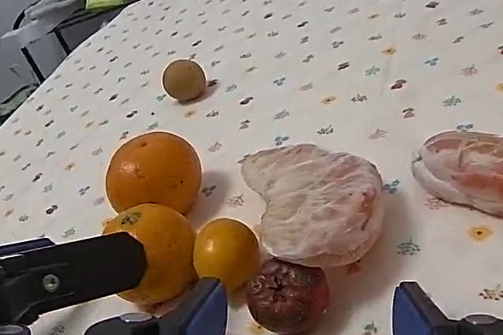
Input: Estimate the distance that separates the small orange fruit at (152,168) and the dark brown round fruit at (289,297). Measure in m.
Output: 0.096
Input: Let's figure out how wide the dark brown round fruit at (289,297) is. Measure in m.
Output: 0.025
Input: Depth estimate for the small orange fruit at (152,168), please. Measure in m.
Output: 0.243
